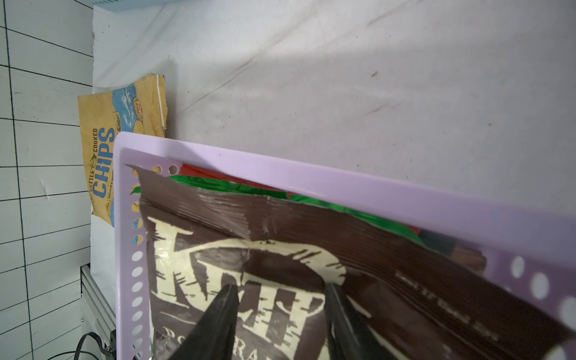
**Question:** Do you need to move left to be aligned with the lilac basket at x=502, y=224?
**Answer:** no

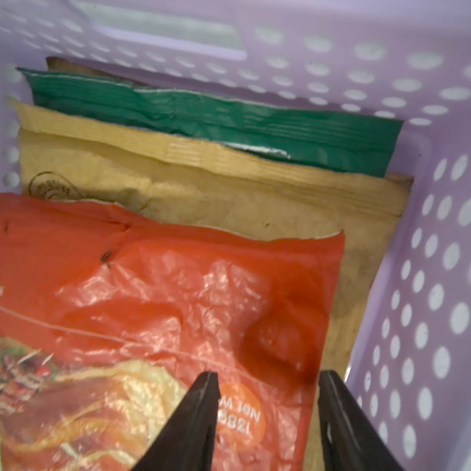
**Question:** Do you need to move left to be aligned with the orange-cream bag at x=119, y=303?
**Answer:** yes

